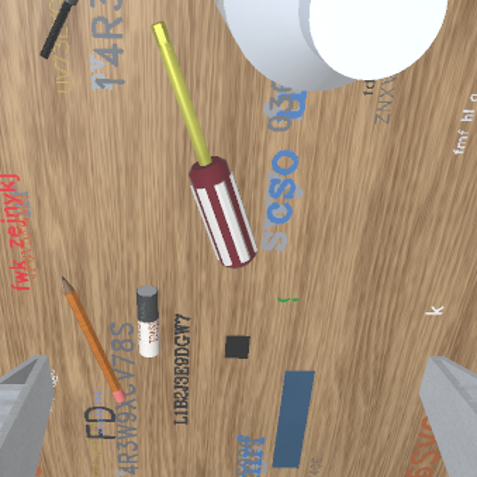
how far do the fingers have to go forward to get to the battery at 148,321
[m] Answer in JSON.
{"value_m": 0.191}
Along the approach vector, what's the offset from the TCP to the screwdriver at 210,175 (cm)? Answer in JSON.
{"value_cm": 18.4}
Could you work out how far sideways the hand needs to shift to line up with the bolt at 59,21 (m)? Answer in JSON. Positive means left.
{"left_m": 0.079}
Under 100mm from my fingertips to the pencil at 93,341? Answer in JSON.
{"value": false}
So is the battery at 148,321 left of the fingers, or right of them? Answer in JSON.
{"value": "left"}
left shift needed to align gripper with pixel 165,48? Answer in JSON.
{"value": true}
